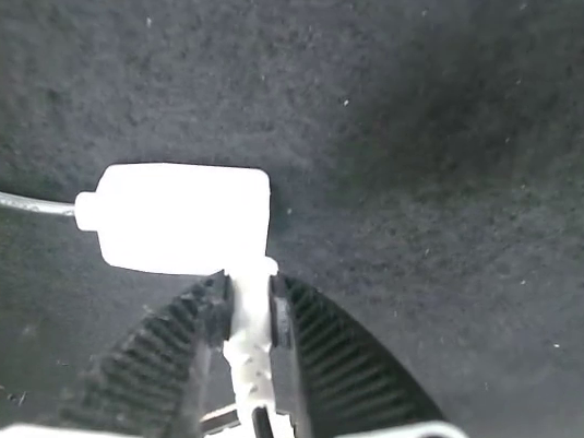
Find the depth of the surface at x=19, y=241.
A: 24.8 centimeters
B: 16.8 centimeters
B
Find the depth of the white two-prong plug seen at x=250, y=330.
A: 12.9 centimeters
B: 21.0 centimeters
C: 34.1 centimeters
A
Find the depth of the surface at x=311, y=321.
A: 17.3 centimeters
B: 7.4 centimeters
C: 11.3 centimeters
C
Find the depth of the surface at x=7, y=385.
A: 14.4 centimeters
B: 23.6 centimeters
B
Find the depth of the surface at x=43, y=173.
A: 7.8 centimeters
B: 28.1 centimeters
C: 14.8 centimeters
C
